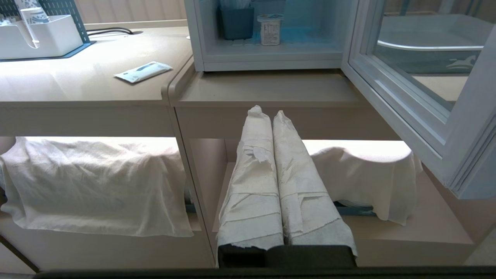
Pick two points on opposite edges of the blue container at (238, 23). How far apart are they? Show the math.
Actual size: about 8.2 cm
Edge pixels: (222, 24), (253, 23)
Apparent size = sqrt((253 - 222)^2 + (24 - 23)^2) = 31 px
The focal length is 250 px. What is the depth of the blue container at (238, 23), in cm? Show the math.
Depth = focal length * actual size / apparent size = 250 * 8.2 / 31 = 66.1 cm
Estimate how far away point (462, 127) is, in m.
0.26
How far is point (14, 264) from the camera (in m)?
1.08
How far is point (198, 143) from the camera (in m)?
0.69
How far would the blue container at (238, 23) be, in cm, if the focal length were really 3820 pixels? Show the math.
Depth = focal length * actual size / apparent size = 3820 * 8.2 / 31 = 1010.5 cm
